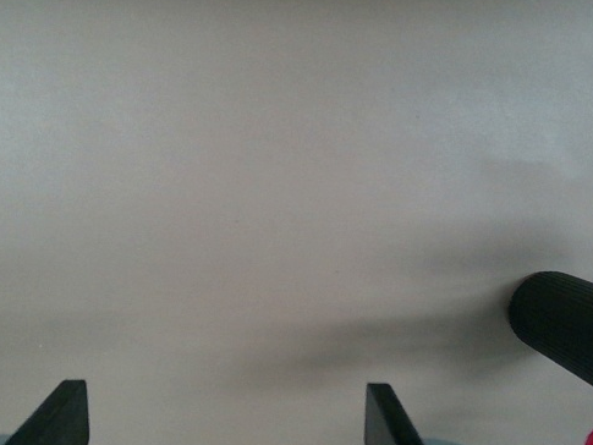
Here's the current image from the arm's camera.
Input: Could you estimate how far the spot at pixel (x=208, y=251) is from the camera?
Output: around 0.537 m
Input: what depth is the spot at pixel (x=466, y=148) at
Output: around 0.556 m
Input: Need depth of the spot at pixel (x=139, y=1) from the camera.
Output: around 0.496 m
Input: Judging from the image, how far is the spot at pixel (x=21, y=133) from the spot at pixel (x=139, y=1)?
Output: around 0.195 m
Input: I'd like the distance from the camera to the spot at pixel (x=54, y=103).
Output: around 0.499 m
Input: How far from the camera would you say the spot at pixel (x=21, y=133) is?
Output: around 0.499 m
